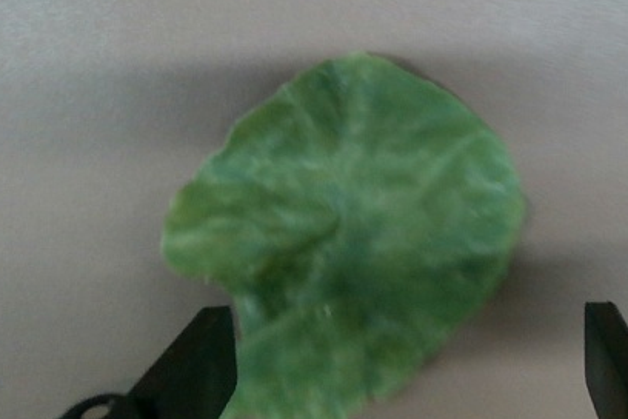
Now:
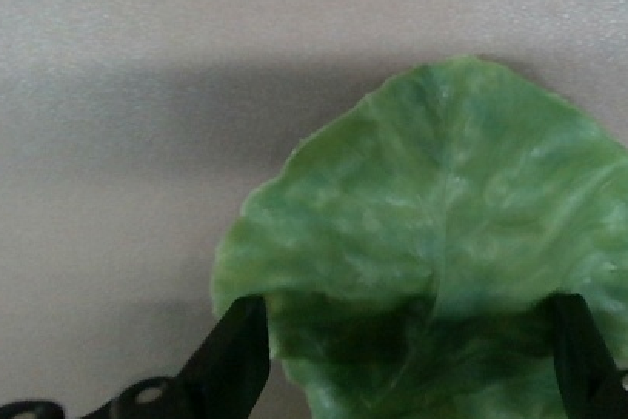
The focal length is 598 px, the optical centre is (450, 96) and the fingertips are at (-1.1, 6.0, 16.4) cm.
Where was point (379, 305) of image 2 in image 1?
[296, 241]
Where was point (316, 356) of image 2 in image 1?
[243, 276]
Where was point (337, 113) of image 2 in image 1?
[263, 98]
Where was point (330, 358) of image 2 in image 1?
[254, 278]
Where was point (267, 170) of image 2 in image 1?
[210, 140]
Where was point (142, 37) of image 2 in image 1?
[105, 29]
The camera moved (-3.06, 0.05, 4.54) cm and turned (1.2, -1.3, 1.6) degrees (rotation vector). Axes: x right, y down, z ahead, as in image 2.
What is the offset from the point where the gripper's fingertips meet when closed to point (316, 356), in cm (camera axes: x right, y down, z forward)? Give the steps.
In image 1: (243, 276)
Lens distortion: small
Corrected for the turn = (243, 276) rotated by (-1.2, 1.3, -1.6) degrees = (262, 294)
Disparity in y = 294 − 356 = -62 px
Pixels from centre = 294 − 96 = 198 px
Depth = (focal length × move down − pixels from centre × move ahead) / disparity = (598 × 0.05 − 198 × 4.54) / (-62) = (29.9 − 898.92) / (-62) = -869.02 / (-62) = 14.0 cm
Right of the camera = (x − centre x) × depth / focal length = (316 − 450) × 14.0 / 598 = -3.1 cm
Down from the camera = (y − centre y) × depth / focal length = (356 − 96) × 14.0 / 598 = 6.1 cm
Offset = (right, down, depth) − fingertips = (-3.1, 6.1, 14.0) − (-1.1, 6.0, 16.4) = (-2.0, 0.1, -2.4) cm
If I closed now, would that point be between the fingertips? maybe
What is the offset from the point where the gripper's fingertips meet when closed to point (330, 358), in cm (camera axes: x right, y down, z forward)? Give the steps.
In image 1: (254, 278)
Lens distortion: small
Corrected for the turn = (254, 278) rotated by (-1.2, 1.3, -1.6) degrees = (273, 296)
Disparity in y = 296 − 358 = -62 px
Pixels from centre = 296 − 96 = 200 px
Depth = (focal length × move down − pixels from centre × move ahead) / disparity = (598 × 0.05 − 200 × 4.54) / (-62) = (29.9 − 908) / (-62) = -878.1 / (-62) = 14.2 cm
Right of the camera = (x − centre x) × depth / focal length = (330 − 450) × 14.2 / 598 = -2.8 cm
Down from the camera = (y − centre y) × depth / focal length = (358 − 96) × 14.2 / 598 = 6.2 cm
Offset = (right, down, depth) − fingertips = (-2.8, 6.2, 14.2) − (-1.1, 6.0, 16.4) = (-1.7, 0.2, -2.2) cm
If I closed now, would that point be between the fingertips? yes
